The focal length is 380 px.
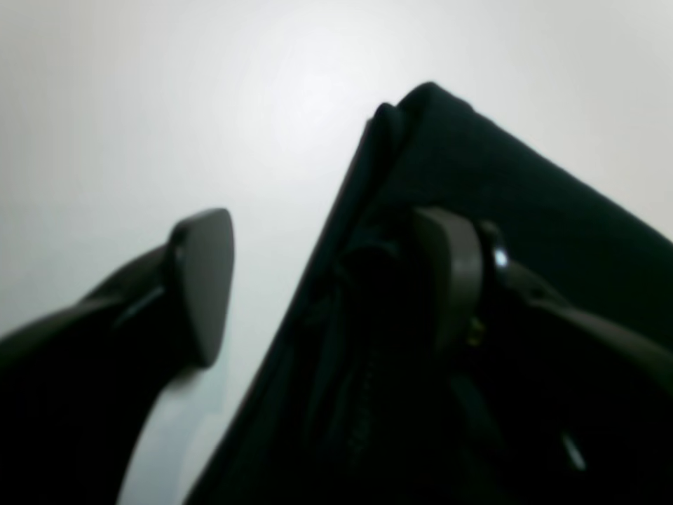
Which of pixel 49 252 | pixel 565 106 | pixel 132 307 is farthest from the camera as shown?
pixel 565 106

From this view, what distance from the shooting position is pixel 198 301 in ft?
0.28

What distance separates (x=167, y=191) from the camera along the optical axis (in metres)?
0.13

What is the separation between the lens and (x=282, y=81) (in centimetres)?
14.2

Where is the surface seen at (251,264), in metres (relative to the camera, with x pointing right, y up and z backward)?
(-0.030, -0.004, -0.135)

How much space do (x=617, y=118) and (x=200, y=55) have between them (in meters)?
0.19

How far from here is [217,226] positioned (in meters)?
0.10

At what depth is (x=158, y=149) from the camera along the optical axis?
129mm

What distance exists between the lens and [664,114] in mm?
191

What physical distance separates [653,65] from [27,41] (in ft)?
0.87

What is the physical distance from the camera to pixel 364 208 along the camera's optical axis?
0.13 m

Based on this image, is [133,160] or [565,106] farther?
[565,106]

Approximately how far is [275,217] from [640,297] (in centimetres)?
14.7

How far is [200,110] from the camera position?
13.3 centimetres

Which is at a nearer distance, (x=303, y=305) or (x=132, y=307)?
(x=132, y=307)

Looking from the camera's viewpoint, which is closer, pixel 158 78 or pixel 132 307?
pixel 132 307

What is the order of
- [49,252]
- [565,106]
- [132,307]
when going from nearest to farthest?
1. [132,307]
2. [49,252]
3. [565,106]

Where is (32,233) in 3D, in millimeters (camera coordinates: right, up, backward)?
(-96, 6, -117)

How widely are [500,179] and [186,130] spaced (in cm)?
11.3

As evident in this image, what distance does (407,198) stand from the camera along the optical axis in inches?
5.01

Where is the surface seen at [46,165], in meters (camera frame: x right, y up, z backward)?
(-0.093, 0.028, -0.119)

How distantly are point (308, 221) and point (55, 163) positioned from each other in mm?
85
